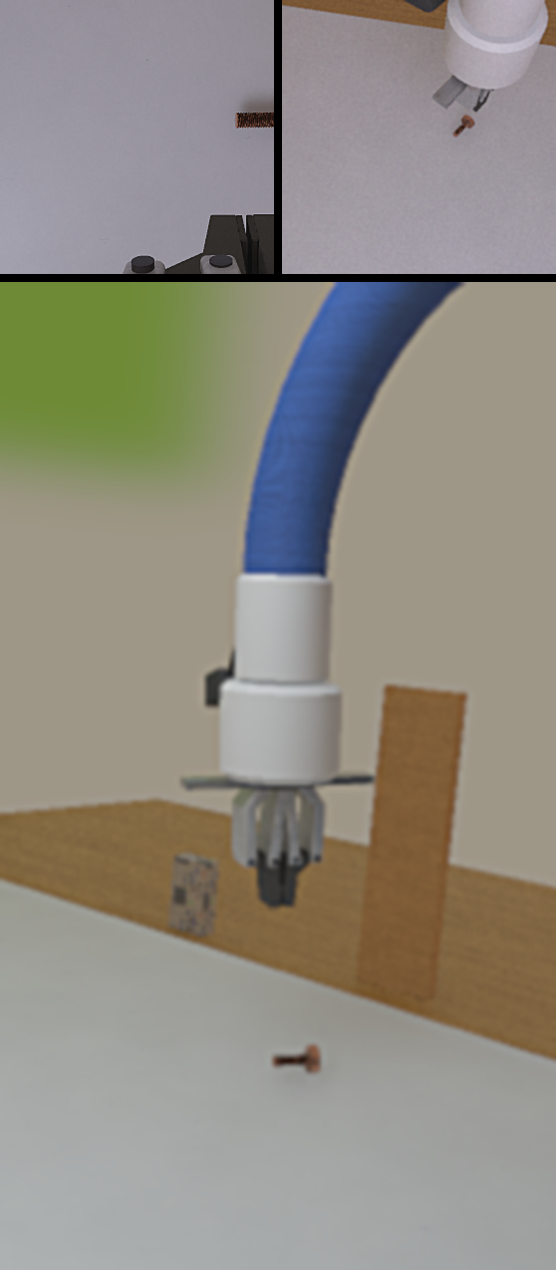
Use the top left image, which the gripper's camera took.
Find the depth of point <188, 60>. Roughly 24 cm from the viewpoint.
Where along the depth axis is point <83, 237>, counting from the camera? Point <83, 237> sits about 26 cm away.
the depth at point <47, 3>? 24 cm, roughly.
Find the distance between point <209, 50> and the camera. The camera is 24 cm from point <209, 50>.
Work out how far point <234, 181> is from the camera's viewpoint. About 25 cm from the camera.
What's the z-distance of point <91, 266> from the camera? Somewhere near 27 cm.
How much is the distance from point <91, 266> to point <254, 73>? About 13 cm.
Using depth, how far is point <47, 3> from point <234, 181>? Approximately 13 cm.
